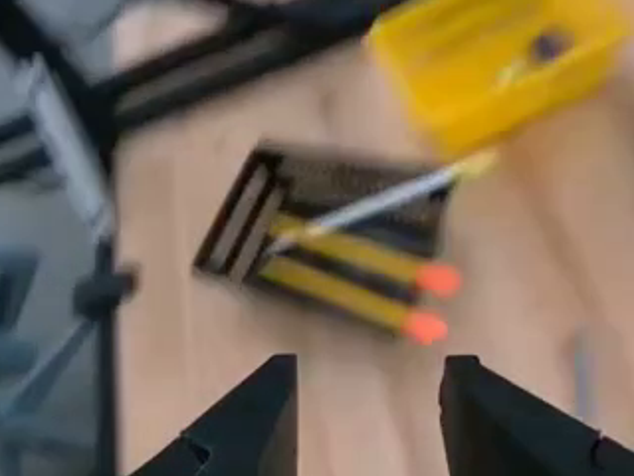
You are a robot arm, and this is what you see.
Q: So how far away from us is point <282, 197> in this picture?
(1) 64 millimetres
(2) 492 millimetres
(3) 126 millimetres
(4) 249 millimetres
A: 2
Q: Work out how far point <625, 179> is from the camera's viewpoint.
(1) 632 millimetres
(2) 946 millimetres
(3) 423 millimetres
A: 3
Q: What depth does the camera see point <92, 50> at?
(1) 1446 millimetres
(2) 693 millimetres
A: 2
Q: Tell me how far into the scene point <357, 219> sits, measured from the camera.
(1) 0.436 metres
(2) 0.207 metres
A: 1
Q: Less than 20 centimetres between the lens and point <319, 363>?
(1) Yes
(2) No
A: 2
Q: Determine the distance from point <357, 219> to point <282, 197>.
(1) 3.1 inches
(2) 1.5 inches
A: 1
